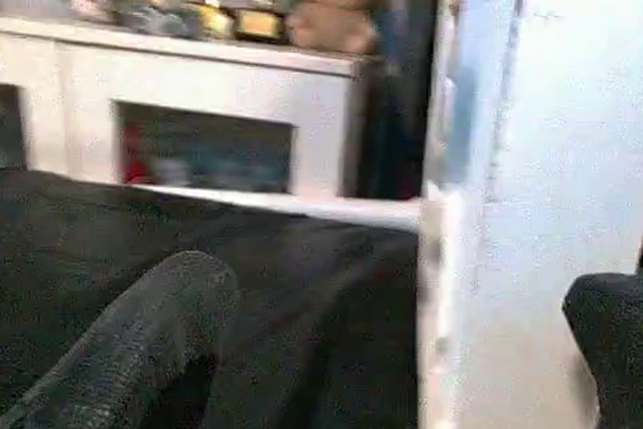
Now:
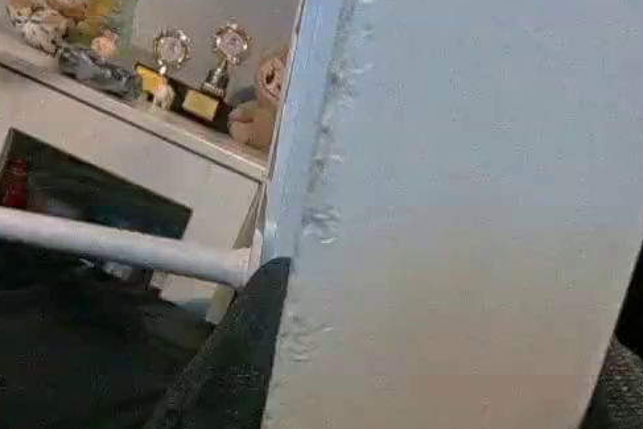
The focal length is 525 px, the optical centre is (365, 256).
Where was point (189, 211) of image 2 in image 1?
[290, 127]
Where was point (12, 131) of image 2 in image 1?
[115, 102]
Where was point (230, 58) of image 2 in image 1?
out of view
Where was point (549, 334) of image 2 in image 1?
out of view
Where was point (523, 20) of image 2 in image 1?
out of view
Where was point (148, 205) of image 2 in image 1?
[252, 132]
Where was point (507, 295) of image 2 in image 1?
out of view
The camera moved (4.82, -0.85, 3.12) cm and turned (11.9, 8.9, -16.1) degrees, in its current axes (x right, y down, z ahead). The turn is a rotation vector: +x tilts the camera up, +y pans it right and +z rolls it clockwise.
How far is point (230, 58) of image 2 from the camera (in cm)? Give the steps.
In image 1: out of view, so can't triangulate
Depth ≈ 85.1 cm
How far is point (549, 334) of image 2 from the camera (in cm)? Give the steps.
In image 1: out of view, so can't triangulate
Depth ≈ 7.1 cm
